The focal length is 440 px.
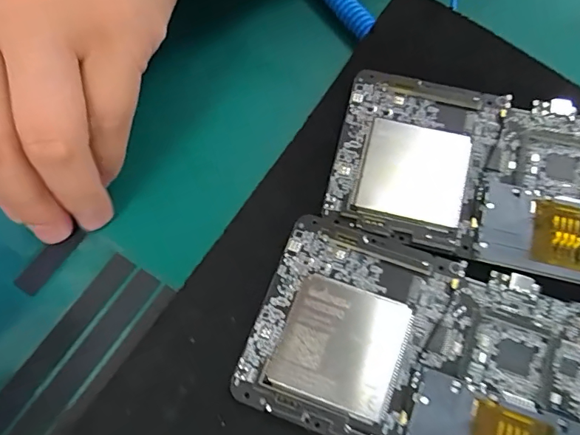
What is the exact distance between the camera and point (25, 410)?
16.4cm

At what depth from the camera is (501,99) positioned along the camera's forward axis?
185 millimetres

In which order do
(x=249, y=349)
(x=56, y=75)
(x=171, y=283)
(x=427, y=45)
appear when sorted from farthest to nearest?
(x=427, y=45) → (x=171, y=283) → (x=249, y=349) → (x=56, y=75)

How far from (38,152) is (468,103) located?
16.2 centimetres

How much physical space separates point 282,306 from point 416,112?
9.8cm

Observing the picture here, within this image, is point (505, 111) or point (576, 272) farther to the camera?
point (505, 111)

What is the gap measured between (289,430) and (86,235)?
11.1 centimetres

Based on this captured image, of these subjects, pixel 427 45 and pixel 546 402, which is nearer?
pixel 546 402

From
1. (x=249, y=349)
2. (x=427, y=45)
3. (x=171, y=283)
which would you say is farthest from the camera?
(x=427, y=45)

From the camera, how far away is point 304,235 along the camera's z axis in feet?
0.57

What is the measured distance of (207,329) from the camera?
0.542 ft

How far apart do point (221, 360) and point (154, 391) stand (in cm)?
2.6

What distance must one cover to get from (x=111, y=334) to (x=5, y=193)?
0.06 meters

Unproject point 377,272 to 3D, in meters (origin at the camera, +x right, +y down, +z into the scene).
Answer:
(0.033, 0.021, 0.165)

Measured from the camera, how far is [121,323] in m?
0.18

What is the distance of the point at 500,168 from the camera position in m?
0.17

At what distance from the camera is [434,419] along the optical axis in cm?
14.1

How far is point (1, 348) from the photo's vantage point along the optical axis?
0.559 ft

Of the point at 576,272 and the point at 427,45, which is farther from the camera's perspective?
the point at 427,45

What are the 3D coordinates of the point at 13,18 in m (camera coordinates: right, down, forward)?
(-0.075, -0.054, 0.130)

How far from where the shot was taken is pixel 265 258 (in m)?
0.17

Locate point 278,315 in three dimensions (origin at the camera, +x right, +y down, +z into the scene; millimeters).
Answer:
(-4, 36, 162)

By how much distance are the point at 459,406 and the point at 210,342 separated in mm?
90
